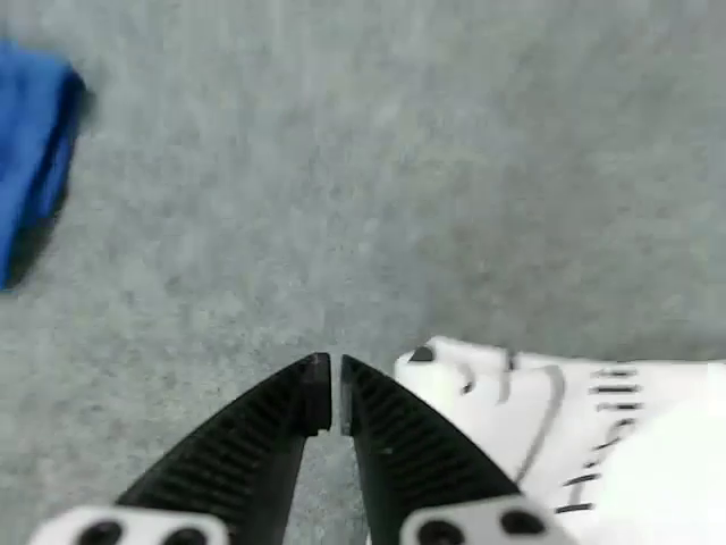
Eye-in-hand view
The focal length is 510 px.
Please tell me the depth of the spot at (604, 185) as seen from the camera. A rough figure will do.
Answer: It's about 0.22 meters away.
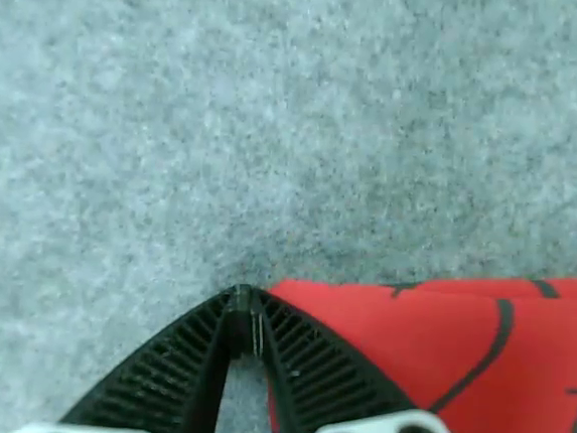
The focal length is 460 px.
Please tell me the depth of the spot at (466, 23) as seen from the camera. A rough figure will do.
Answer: It's about 0.13 meters away.
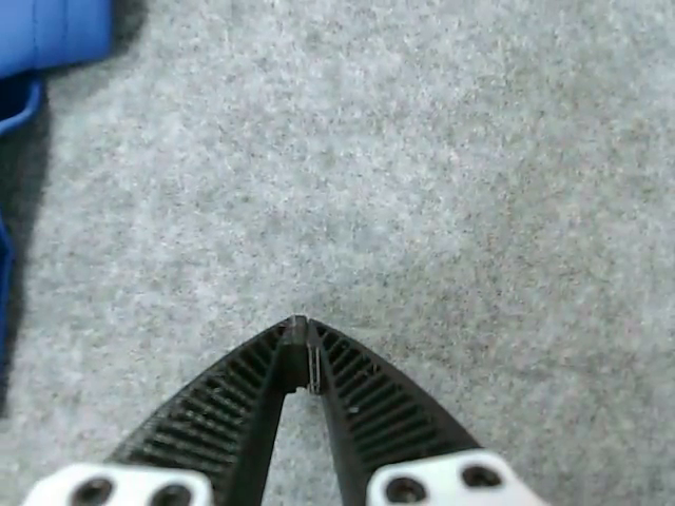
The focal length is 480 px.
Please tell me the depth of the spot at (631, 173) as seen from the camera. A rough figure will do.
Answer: It's about 0.15 meters away.
